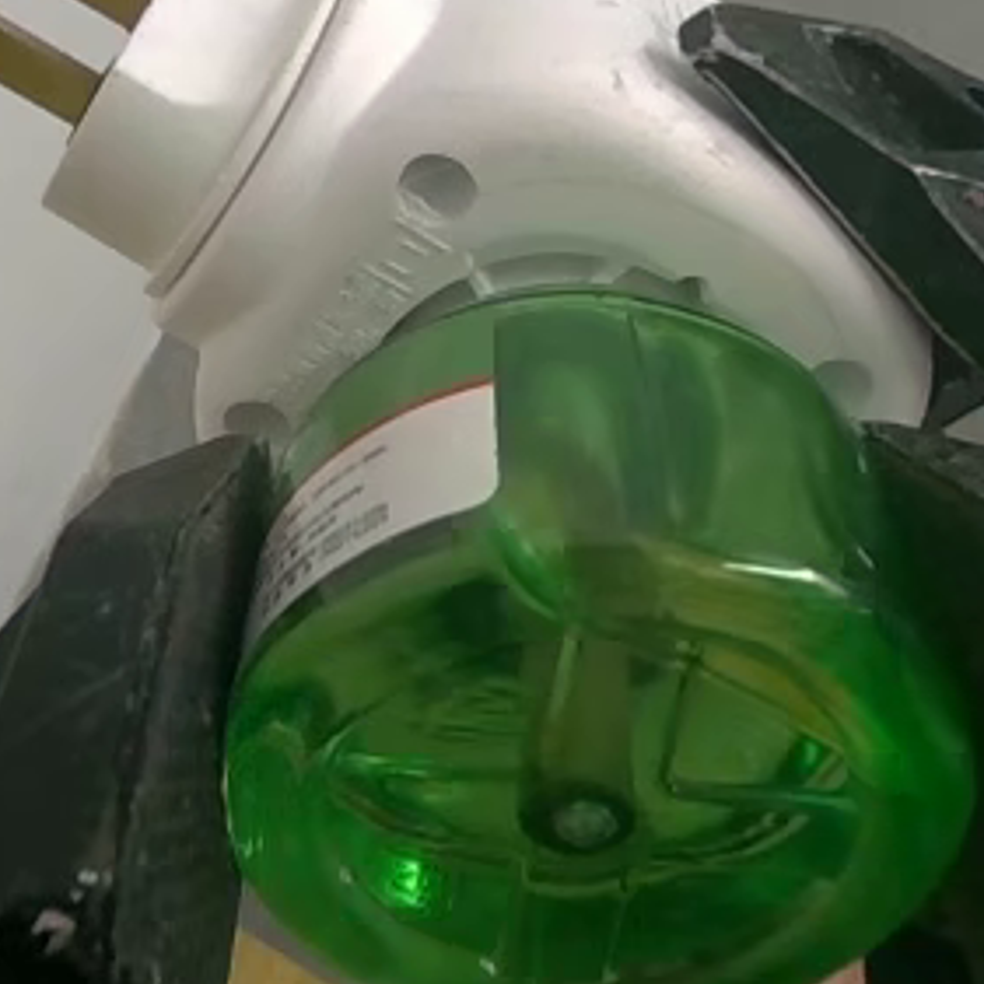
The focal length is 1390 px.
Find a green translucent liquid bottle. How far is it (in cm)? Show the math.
Location: (597, 747)
Opposite edges: (228, 797), (872, 562)
Span in the image = sqrt((872 - 228)^2 + (797 - 562)^2) = 686 px
Real span: about 3.9 cm
Depth = focal length * real span / span in the image = 1390 * 3.9 / 686 = 7.9 cm
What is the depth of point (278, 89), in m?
0.10
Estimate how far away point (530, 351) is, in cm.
8.7
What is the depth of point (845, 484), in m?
0.09
